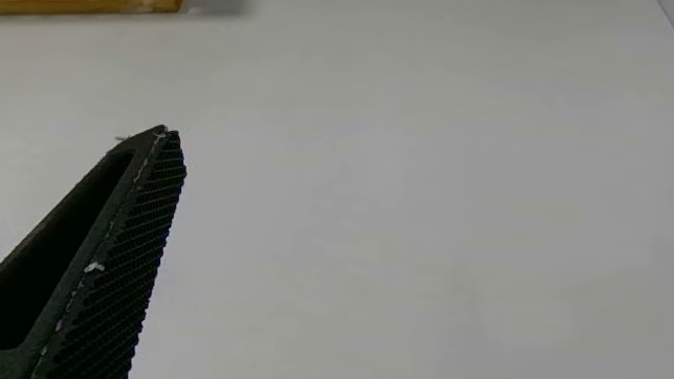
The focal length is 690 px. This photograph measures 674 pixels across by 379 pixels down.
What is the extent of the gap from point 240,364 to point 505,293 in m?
0.136

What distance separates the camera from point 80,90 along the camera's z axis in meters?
0.470

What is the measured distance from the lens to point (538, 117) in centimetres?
45.8

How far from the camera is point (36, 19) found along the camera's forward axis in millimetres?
548

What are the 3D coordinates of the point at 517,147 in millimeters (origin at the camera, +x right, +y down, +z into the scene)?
(117, -27, 434)

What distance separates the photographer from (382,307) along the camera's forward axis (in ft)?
1.088

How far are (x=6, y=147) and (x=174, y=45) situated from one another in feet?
0.512

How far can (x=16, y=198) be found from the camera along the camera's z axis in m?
0.376

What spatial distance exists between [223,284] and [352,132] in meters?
0.150

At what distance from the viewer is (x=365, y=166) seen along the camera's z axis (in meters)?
0.417

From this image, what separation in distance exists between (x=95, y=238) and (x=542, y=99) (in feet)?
1.392

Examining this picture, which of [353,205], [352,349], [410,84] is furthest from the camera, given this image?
[410,84]

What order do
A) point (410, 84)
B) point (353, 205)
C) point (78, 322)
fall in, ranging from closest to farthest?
point (78, 322) → point (353, 205) → point (410, 84)

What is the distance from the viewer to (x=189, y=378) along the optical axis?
0.289 m

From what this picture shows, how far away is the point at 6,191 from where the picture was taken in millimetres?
380

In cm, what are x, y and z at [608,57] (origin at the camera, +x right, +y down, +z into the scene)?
(21.2, -10.3, 51.6)

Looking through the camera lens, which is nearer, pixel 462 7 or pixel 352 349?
pixel 352 349

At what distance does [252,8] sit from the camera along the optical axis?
57.2cm

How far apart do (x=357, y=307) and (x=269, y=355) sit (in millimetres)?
51

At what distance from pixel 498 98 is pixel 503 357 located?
0.718 ft

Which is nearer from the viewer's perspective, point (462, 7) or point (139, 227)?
point (139, 227)

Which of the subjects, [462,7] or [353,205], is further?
[462,7]

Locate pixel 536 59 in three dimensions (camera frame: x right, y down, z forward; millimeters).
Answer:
(154, -100, 513)
